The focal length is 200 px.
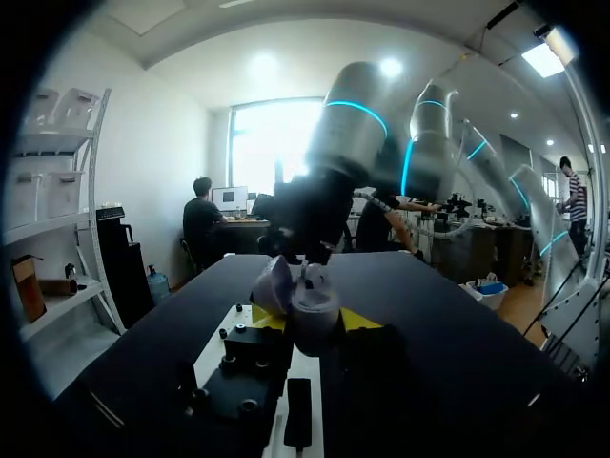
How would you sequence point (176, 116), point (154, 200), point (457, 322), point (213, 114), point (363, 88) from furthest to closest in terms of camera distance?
point (213, 114) → point (176, 116) → point (154, 200) → point (457, 322) → point (363, 88)

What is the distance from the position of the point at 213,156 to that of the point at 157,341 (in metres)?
3.239

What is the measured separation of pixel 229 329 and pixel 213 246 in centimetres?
184.8

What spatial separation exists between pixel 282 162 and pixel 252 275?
2501 mm

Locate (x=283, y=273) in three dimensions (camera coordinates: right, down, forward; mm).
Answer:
(-16, 21, 106)

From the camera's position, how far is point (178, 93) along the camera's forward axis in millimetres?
1694

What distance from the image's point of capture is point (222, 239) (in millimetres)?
2071

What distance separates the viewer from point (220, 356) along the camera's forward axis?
0.204 m

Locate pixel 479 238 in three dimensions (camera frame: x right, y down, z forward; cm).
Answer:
(141.0, 3.9, 127.6)

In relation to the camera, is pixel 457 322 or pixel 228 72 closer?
pixel 457 322

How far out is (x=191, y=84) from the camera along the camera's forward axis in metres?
1.691

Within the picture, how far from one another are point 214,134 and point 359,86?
3.376m

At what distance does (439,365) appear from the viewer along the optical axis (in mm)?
172

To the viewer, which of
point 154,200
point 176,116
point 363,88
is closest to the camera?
point 363,88

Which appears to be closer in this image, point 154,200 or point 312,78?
point 154,200

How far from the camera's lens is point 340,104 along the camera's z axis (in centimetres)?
20.1

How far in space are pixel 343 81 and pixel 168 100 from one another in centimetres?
267.5

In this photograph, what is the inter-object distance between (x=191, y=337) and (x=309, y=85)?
2.991 meters

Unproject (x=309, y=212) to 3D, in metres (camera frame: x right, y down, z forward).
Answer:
(-0.005, -0.022, 0.208)

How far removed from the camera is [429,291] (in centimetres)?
37.6

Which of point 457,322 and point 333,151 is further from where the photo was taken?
point 457,322

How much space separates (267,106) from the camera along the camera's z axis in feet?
8.645

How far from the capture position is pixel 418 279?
17.57 inches
